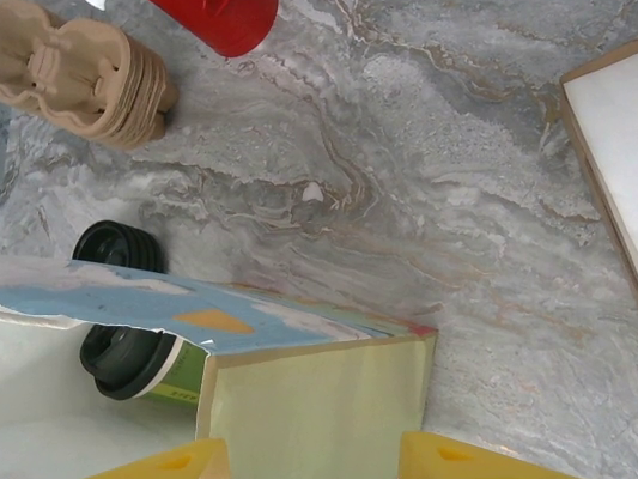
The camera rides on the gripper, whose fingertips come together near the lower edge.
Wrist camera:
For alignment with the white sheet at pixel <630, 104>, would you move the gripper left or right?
right
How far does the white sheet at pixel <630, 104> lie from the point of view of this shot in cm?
approx. 27.7 centimeters
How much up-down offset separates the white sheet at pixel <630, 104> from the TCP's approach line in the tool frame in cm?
up 4.8 centimeters
